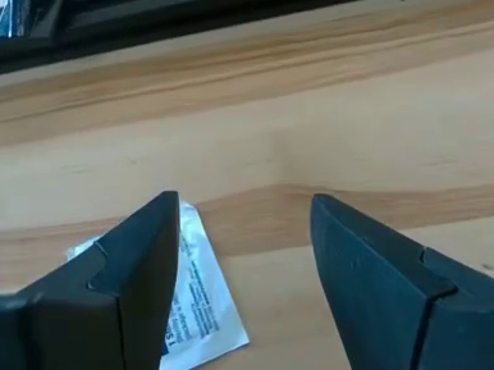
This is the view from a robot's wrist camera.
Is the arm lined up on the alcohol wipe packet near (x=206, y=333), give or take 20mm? No.
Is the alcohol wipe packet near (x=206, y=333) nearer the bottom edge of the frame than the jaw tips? Yes.
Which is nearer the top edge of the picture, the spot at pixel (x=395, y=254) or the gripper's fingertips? The gripper's fingertips.
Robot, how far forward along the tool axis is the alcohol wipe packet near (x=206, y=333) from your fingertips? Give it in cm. 0.7
